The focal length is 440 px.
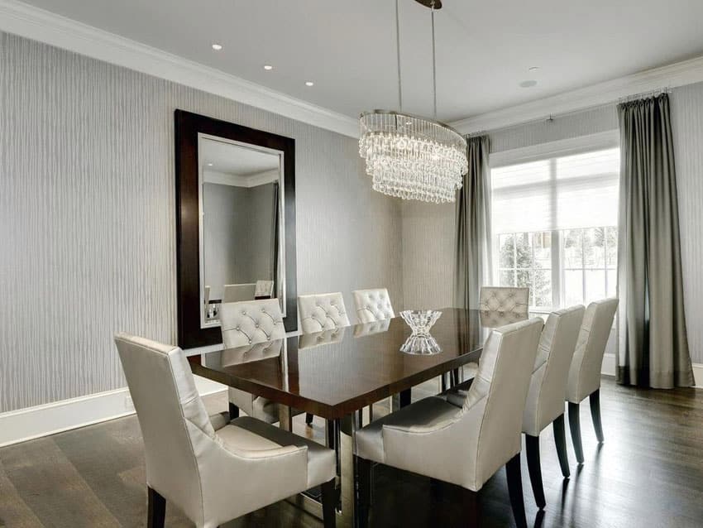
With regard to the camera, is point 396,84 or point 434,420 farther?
point 396,84

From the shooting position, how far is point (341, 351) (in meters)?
2.32

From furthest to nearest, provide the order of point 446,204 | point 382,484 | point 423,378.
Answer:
point 446,204
point 382,484
point 423,378

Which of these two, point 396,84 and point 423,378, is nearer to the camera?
point 423,378

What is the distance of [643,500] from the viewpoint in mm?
2096

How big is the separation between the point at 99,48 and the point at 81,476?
294cm

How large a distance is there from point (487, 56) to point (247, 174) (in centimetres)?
239

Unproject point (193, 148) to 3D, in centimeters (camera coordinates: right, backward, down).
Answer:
(-137, -381, -100)

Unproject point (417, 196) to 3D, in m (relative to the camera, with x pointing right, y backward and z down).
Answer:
(0.51, -3.40, -0.52)

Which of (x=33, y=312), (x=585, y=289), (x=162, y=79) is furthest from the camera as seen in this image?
(x=585, y=289)

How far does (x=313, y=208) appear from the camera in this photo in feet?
16.1

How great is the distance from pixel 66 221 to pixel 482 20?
10.8 feet

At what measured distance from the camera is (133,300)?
346 cm

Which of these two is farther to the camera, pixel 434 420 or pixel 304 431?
pixel 304 431

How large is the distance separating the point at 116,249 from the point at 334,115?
2858 mm

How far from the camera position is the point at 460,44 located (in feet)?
11.5

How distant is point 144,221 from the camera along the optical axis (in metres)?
3.53

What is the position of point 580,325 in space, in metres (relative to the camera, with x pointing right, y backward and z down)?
(1.19, -2.28, 0.32)

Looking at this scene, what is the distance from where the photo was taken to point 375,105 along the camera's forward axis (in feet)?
15.9

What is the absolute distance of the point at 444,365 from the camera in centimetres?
199

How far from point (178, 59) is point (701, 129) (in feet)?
15.1

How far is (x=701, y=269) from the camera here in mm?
3918

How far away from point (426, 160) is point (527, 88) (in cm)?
209
